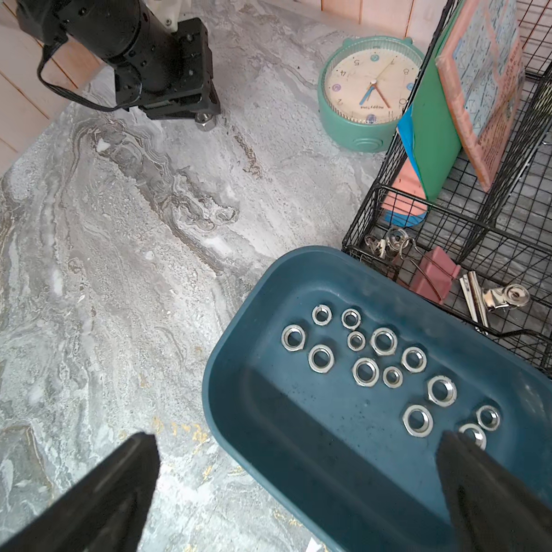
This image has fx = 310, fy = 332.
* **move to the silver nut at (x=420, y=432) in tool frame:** 9.8 cm right / 13.8 cm down / 11.3 cm forward
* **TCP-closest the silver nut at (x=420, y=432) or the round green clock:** The silver nut
